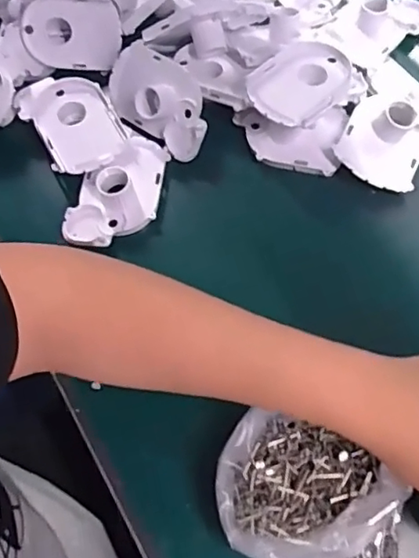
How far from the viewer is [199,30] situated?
0.471m

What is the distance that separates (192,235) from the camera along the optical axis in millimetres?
459

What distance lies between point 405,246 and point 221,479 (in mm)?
222

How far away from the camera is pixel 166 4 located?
19.77 inches

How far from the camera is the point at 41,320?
32.5 cm

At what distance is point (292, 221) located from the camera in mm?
457

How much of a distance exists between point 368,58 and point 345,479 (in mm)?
359

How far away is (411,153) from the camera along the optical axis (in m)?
0.460

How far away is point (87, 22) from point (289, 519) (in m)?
0.430

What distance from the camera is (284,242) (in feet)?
1.499

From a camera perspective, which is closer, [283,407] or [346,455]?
[283,407]

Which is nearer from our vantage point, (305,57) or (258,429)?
(258,429)

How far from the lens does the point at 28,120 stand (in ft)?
1.565

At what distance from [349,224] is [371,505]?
8.05 inches

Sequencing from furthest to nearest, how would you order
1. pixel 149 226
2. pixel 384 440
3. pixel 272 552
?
pixel 149 226 > pixel 272 552 > pixel 384 440

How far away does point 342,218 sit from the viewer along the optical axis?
45.3 centimetres

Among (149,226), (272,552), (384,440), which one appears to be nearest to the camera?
(384,440)

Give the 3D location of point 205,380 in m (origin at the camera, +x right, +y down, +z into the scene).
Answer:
(-0.002, 0.058, 0.338)

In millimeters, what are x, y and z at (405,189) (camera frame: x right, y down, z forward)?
(156, -71, 453)

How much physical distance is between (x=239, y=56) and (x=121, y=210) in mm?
171

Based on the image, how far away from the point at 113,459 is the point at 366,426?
180mm

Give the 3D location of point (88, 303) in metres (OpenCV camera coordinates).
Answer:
(-0.067, 0.013, 0.323)

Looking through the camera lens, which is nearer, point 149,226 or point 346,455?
point 346,455
